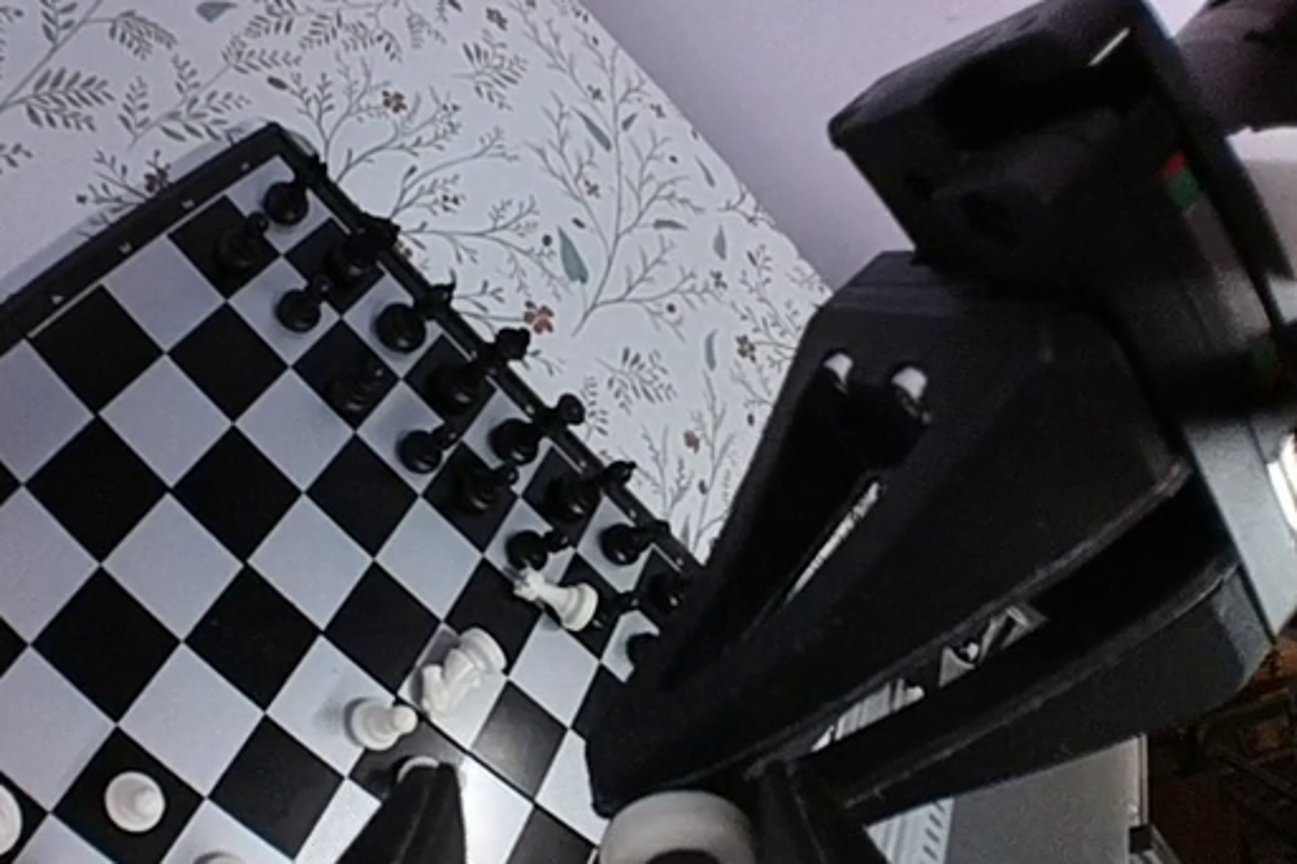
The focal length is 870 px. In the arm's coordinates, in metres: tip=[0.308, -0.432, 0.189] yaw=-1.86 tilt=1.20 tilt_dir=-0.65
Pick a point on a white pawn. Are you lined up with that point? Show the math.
White pawn: at (376, 725)
Where the gripper would land if lowered straight down: (610, 802)
Offset right in the image ≈ 0.046 m, ignoring height (the point only appears left of the landing spot because of the viewpoint)
Offset up in the image ≈ 0.037 m
Image right, in the arm's axes = (cos(yaw), sin(yaw)) = (cos(-1.86), sin(-1.86)) = (-0.285, -0.958)
Image up, in the arm's axes = (-sin(yaw), cos(yaw)) = (0.958, -0.285)
Move = offset right · image right + offset up · image up = 0.046 · (-0.285, -0.958) + 0.037 · (0.958, -0.285) = (0.022, -0.055) m
Goal = tip + move = (0.308, -0.432) + (0.022, -0.055) = (0.330, -0.487) m
Length of the move = √(0.022² + (-0.055)²) = 0.059 m
Lined up (within 0.02 m)? 0.059 ≥ 0.02, so no
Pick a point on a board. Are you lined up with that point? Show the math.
Board: at (168, 561)
Where the gripper would land if lowered straight down: (610, 802)
Offset right in the image ≈ -0.023 m
Offset up in the image ≈ 0.070 m
Image right, in the arm's axes = (cos(yaw), sin(yaw)) = (cos(-1.86), sin(-1.86)) = (-0.285, -0.958)
Image up, in the arm's axes = (-sin(yaw), cos(yaw)) = (0.958, -0.285)
Move = offset right · image right + offset up · image up = -0.023 · (-0.285, -0.958) + 0.070 · (0.958, -0.285) = (0.074, 0.002) m
Goal = tip + move = (0.308, -0.432) + (0.074, 0.002) = (0.382, -0.430) m
Length of the move = √(0.074² + 0.002²) = 0.074 m
Lined up (within 0.02 m)? 0.074 ≥ 0.02, so no
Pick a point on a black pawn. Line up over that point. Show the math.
Black pawn: at (302, 302)
Where the gripper would land if lowered straight down: (610, 802)
Offset right in the image ≈ -0.002 m
Offset up in the image ≈ 0.169 m
Image right, in the arm's axes = (cos(yaw), sin(yaw)) = (cos(-1.86), sin(-1.86)) = (-0.285, -0.958)
Image up, in the arm's axes = (-sin(yaw), cos(yaw)) = (0.958, -0.285)
Move = offset right · image right + offset up · image up = -0.002 · (-0.285, -0.958) + 0.169 · (0.958, -0.285) = (0.162, -0.046) m
Goal = tip + move = (0.308, -0.432) + (0.162, -0.046) = (0.470, -0.478) m
Length of the move = √(0.162² + (-0.046)²) = 0.168 m
Lined up before the move (within 0.02 m)? 0.168 ≥ 0.02, so no
